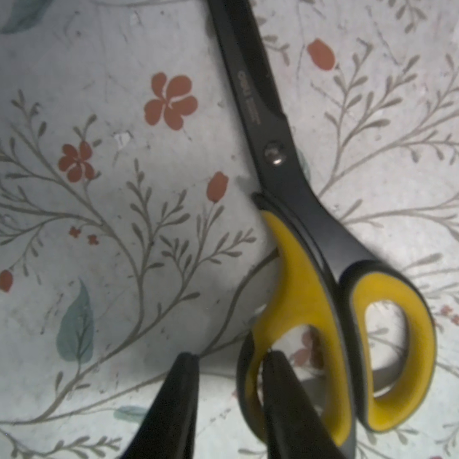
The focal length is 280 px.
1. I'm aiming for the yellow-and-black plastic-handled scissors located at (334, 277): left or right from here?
right
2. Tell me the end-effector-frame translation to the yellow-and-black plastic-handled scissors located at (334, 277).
right: 3.4 cm, up: 2.9 cm, forward: 0.8 cm
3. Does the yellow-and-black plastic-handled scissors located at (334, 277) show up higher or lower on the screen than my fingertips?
higher
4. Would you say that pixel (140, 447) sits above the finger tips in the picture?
no
